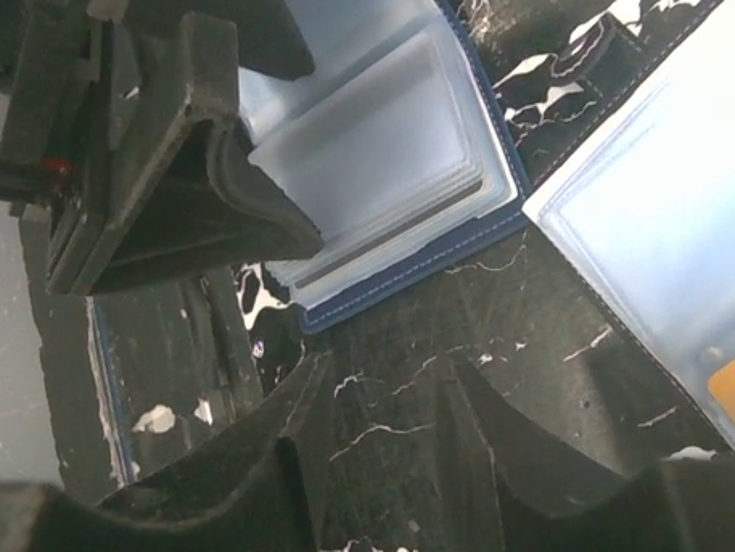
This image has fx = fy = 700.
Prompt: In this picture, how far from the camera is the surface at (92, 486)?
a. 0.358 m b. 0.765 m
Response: a.

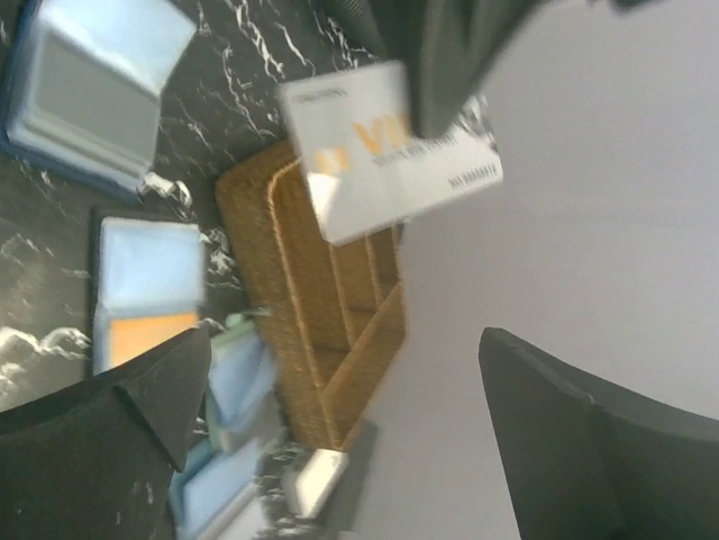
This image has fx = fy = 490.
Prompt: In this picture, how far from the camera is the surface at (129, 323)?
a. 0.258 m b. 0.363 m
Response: b.

